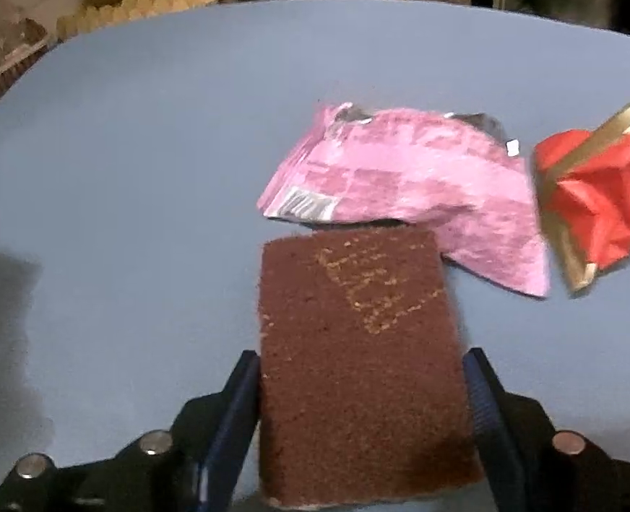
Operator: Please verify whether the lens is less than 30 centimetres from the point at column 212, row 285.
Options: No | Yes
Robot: Yes
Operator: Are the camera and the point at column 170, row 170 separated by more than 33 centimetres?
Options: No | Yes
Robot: No
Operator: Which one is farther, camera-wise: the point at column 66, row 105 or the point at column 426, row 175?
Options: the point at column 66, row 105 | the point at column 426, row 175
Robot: the point at column 66, row 105
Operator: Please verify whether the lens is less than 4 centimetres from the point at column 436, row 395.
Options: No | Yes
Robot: No
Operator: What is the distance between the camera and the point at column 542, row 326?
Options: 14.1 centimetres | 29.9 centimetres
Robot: 14.1 centimetres
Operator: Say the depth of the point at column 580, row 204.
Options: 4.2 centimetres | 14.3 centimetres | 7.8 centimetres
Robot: 14.3 centimetres
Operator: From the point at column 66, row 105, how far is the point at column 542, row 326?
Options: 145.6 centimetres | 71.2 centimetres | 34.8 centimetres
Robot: 34.8 centimetres
